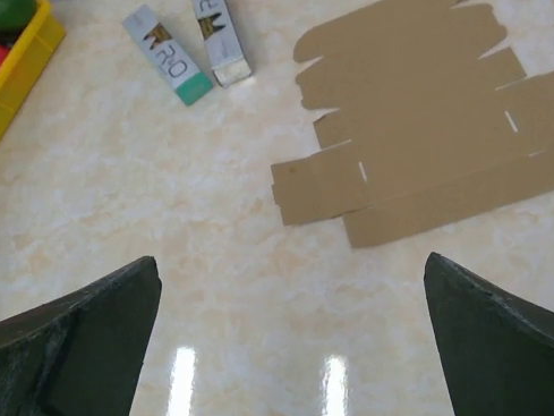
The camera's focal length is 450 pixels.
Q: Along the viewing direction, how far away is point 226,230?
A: Looks like 54.7 centimetres.
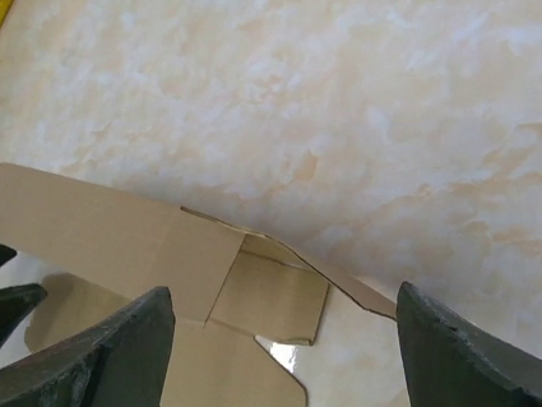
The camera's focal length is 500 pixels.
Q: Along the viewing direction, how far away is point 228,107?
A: Looks like 37.0 centimetres.
